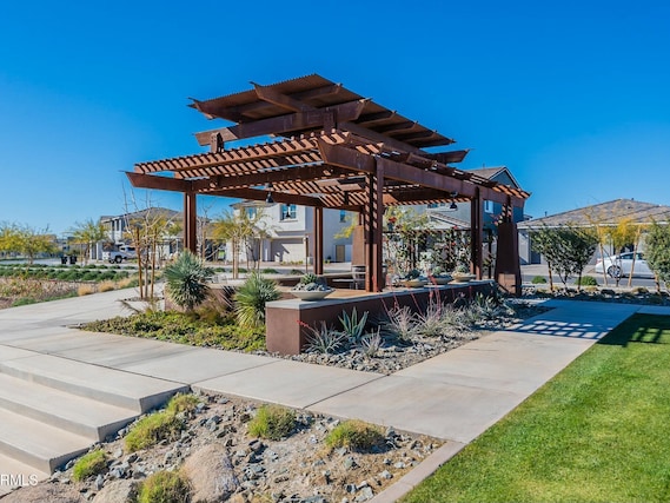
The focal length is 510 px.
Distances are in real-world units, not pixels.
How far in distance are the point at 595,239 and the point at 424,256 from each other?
5863 millimetres

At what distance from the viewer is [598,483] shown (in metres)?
3.34

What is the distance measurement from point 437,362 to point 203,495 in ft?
13.5

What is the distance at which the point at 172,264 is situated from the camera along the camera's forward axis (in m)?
10.8

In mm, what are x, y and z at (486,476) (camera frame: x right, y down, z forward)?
(1027, 1520, 3470)

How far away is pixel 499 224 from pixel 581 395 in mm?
10680

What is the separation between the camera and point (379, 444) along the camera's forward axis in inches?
161

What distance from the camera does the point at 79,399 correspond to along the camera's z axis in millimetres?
5635

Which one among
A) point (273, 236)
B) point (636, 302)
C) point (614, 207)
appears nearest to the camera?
point (636, 302)

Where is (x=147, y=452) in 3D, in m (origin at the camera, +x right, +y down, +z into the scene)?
(-1.61, 1.73, 4.39)

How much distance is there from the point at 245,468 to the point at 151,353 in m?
4.20

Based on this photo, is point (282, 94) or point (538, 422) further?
point (282, 94)

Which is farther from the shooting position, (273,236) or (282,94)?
(273,236)

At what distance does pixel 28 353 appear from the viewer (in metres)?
7.66

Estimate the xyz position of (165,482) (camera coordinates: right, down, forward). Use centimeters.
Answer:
(-122, 166, 366)

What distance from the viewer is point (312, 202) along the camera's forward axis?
15.7m

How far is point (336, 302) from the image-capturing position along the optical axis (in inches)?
325

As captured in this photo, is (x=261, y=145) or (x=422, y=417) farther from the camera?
(x=261, y=145)

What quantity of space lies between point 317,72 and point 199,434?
6485 mm

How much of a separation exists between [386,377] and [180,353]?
325cm

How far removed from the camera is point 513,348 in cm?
791

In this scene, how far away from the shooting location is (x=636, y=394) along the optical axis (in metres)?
5.26

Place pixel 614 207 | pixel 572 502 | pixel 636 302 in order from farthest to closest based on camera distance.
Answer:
pixel 614 207 → pixel 636 302 → pixel 572 502
